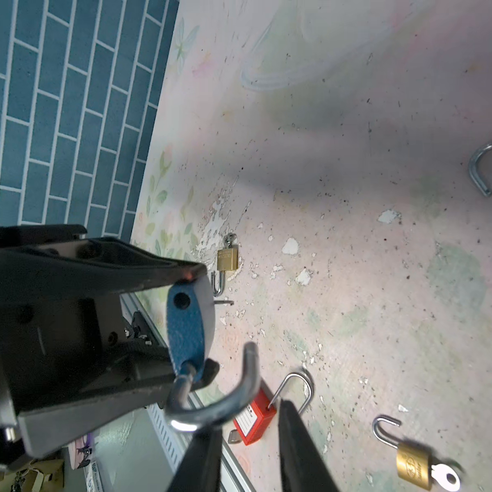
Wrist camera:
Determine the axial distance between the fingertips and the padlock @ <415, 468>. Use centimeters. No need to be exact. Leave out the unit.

5

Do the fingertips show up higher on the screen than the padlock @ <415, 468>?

yes

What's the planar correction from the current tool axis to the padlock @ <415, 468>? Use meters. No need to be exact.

right: 0.12; down: 0.12

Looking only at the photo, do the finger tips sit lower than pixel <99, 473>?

no

